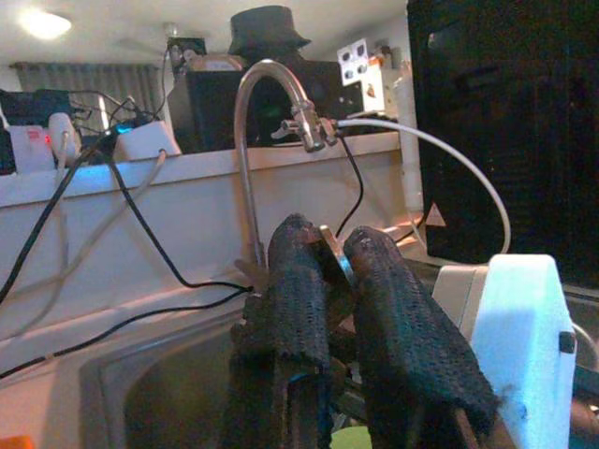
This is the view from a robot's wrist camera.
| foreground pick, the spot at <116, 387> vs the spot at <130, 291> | The spot at <116, 387>. |
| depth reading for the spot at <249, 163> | 577 millimetres. |
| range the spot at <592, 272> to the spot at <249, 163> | 497 millimetres. |
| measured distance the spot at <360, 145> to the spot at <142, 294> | 468 millimetres. |
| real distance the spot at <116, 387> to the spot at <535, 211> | 572 millimetres. |
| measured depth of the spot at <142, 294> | 545 millimetres. |
